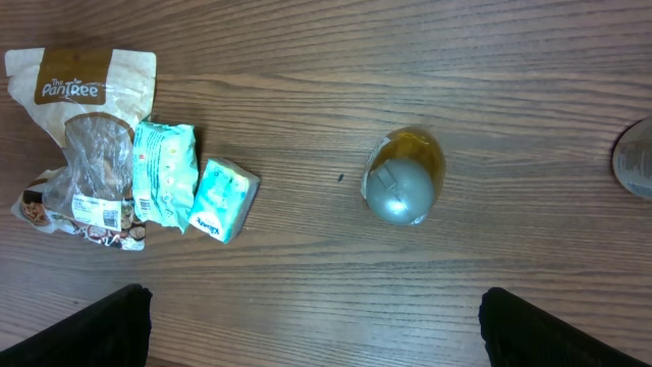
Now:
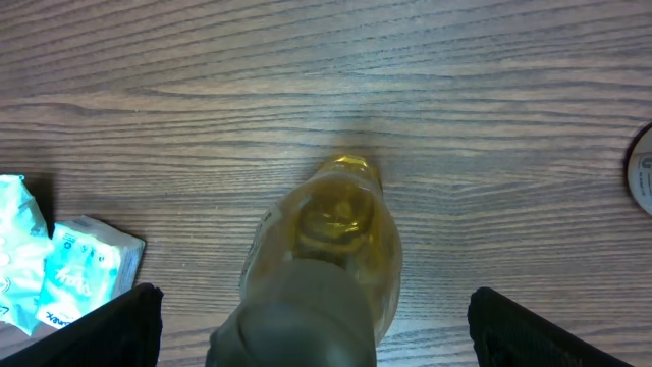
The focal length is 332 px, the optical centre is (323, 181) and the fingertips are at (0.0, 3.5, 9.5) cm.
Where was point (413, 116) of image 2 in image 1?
[459, 106]
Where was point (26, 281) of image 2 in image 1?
[183, 198]
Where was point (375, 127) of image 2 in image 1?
[431, 112]
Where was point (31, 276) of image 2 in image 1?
[185, 195]
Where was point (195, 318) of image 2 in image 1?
[287, 236]
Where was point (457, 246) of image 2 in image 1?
[482, 200]
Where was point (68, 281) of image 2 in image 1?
[213, 198]
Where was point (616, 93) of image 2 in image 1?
[611, 100]
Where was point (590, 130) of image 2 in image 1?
[588, 125]
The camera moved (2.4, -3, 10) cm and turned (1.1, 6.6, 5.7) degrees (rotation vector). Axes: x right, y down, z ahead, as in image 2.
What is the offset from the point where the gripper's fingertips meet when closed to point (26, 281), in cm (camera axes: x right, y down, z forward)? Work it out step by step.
Match in image 1: (183, 198)
Lens distortion: small
With the camera's turn undone = (183, 198) rotated by (-1.1, -6.6, -5.7) degrees = (138, 222)
Disparity in x = 138 - 26 = 112 px
Pixels from centre = 138 - 323 = -185 px
Depth = (focal length · move right - pixels from centre · move ahead) / disparity = (332 · 2.4 - (-185) · 10) / 112 = (796.8 - (-1850)) / 112 = 2646.8 / 112 = 23.6 cm
Right of the camera ≈ -21.3 cm
Down from the camera ≈ 7.2 cm
From the fingertips = (right, down, depth) - fingertips = (-21.3, 7.2, 23.6) - (0.0, 3.5, 9.5) = (-21.3, 3.7, 14.1) cm
Would the fingertips close on that exact spot? no
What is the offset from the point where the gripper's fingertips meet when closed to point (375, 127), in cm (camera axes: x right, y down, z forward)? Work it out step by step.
Match in image 1: (431, 112)
Lens distortion: small
With the camera's turn undone = (431, 112) rotated by (-1.1, -6.6, -5.7) degrees = (383, 112)
Disparity in y = 112 - 127 = -15 px
Pixels from centre = 112 - 181 = -69 px
Depth = (focal length · move down - pixels from centre · move ahead) / disparity = (332 · (-3) - (-69) · 10) / (-15) = (-996 - (-690)) / (-15) = -306 / (-15) = 20.4 cm
Right of the camera = (x - centre x) · depth / focal length = (375 - 323) · 20.4 / 332 = 3.2 cm
Down from the camera = (y - centre y) · depth / focal length = (127 - 181) · 20.4 / 332 = -3.3 cm
From the fingertips = (right, down, depth) - fingertips = (3.2, -3.3, 20.4) - (0.0, 3.5, 9.5) = (3.2, -6.8, 10.9) cm
Would the fingertips close on that exact spot? no
